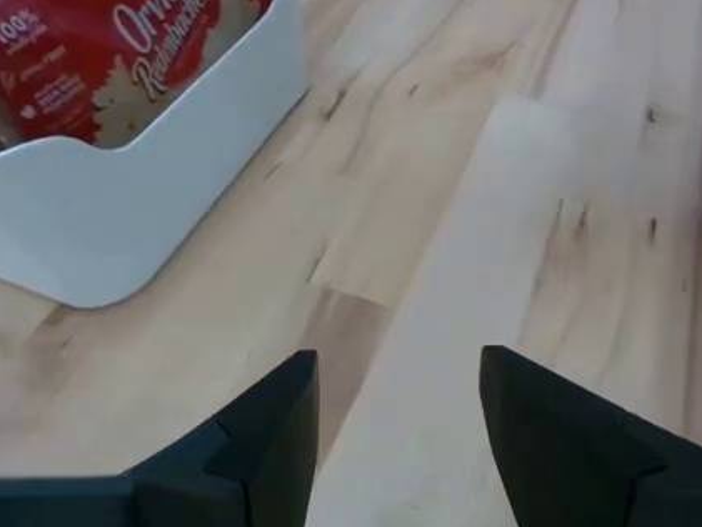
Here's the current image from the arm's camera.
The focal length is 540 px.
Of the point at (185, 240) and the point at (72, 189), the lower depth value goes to the point at (72, 189).
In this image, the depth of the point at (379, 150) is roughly 0.266 m.
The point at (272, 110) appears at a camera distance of 0.272 m.
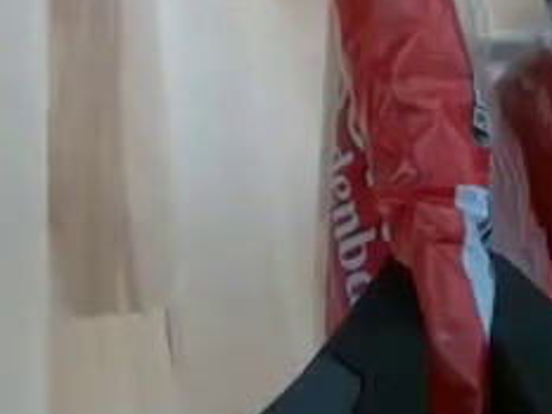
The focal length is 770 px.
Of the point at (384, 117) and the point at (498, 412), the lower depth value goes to the point at (498, 412).
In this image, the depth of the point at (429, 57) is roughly 0.097 m.
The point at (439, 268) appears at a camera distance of 0.086 m.
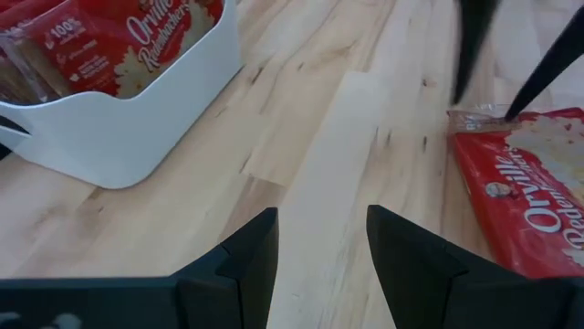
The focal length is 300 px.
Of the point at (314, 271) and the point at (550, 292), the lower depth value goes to the point at (550, 292).
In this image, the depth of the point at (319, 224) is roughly 0.180 m.
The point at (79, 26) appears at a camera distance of 0.154 m.
